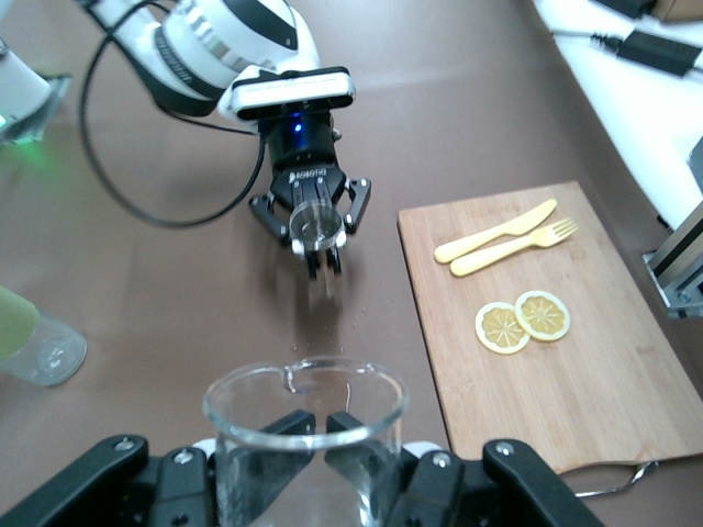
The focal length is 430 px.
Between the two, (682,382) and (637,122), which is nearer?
(682,382)

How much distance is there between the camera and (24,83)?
0.76 m

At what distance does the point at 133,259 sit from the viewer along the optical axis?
1.919 ft

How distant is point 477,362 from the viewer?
439mm

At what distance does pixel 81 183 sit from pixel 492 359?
671mm

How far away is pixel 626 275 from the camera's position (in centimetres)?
47.3

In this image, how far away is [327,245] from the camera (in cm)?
37.8

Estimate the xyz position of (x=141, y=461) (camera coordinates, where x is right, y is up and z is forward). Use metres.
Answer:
(-0.052, -0.048, 0.102)

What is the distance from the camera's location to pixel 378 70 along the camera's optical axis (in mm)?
746

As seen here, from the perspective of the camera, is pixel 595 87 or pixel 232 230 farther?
pixel 595 87

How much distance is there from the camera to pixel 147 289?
1.822 ft

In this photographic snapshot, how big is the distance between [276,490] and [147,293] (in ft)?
1.72

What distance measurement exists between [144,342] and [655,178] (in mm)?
688

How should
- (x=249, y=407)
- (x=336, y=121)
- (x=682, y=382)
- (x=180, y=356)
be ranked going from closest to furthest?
(x=249, y=407)
(x=682, y=382)
(x=180, y=356)
(x=336, y=121)

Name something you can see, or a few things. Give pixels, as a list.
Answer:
- beaker [304, 423]

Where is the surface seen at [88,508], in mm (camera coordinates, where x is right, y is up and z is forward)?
(-55, -51, 88)

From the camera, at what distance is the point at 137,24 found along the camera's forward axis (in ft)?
1.32

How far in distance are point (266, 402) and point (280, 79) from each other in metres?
0.31
